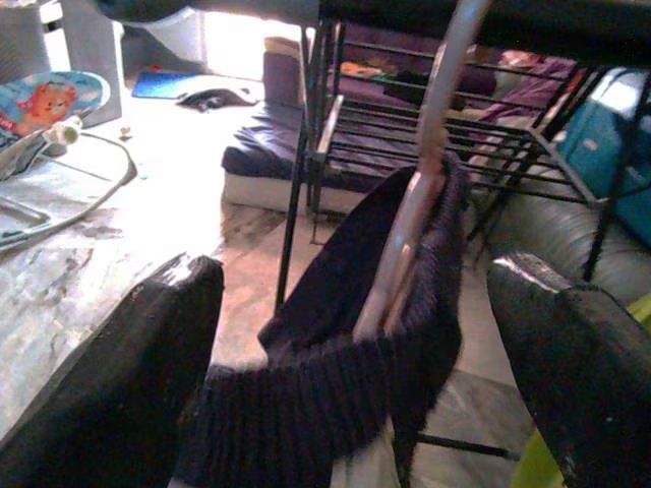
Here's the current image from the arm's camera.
Relative to the camera, the spot at pixel (294, 196) sits at a depth of 74cm.
The direct distance between the spot at pixel (505, 162) and the spot at pixel (131, 181) works out to 124cm.
The distance from the camera to the spot at pixel (171, 284) is 8cm.
Along the camera's viewing axis, the spot at pixel (367, 444) is 9cm out.
The spot at pixel (131, 181) is at a depth of 148cm.
The spot at pixel (20, 257) is at a depth of 111cm.
